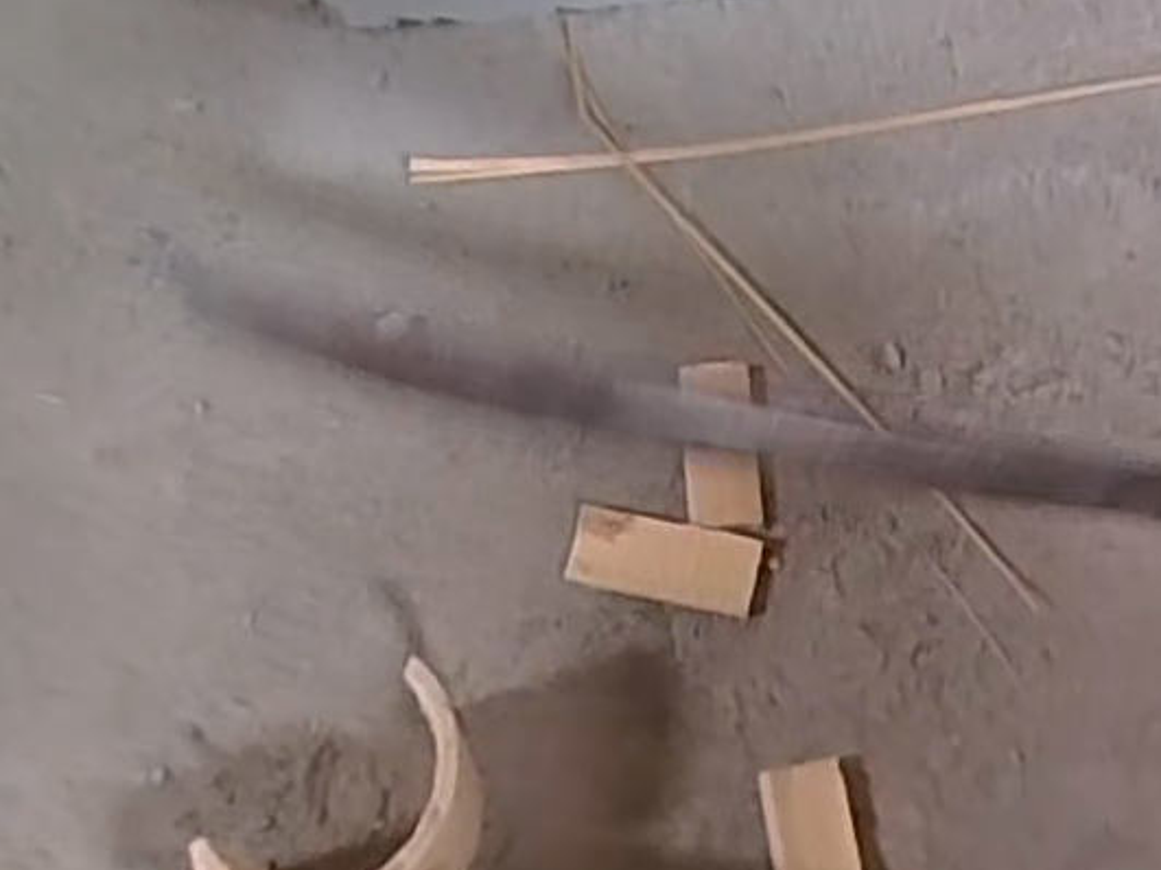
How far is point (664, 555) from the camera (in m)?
0.492
